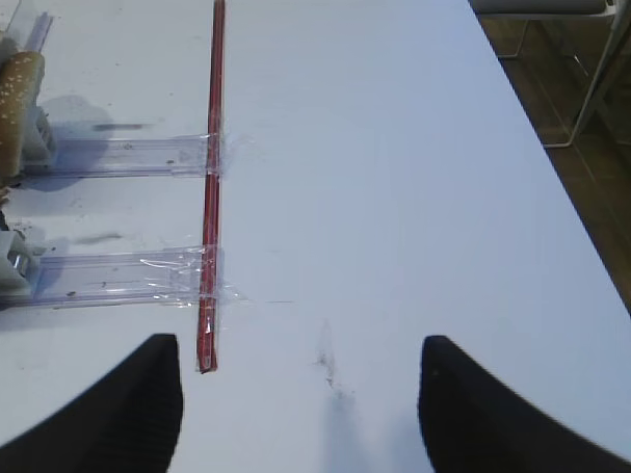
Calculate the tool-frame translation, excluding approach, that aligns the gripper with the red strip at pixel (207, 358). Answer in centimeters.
left 5.4 cm; down 10.3 cm
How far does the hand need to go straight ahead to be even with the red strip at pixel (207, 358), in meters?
0.152 m
